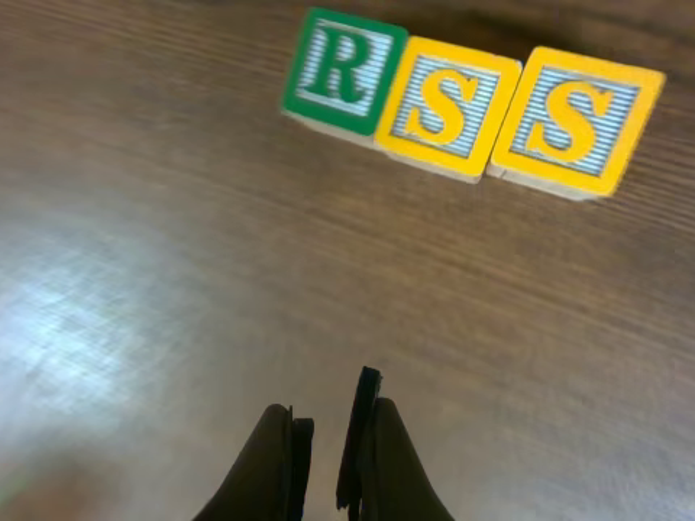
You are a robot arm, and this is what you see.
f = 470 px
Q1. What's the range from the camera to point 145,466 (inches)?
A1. 7.8 inches

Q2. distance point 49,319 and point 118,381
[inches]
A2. 1.8 inches

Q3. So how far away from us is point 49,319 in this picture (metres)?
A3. 0.204 metres

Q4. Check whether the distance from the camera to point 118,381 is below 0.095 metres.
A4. nope

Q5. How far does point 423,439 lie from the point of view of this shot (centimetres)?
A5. 16.9 centimetres

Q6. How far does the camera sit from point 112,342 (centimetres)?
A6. 19.7 centimetres

